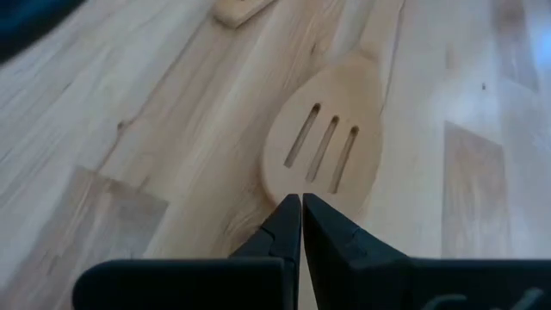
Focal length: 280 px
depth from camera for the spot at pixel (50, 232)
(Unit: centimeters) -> 10.1 cm
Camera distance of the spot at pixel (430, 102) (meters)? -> 0.186 m
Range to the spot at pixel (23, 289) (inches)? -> 3.7 in
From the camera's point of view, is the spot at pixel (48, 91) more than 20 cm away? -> no
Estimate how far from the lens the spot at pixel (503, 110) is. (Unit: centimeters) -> 20.4 cm
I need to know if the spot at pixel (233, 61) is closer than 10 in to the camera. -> yes
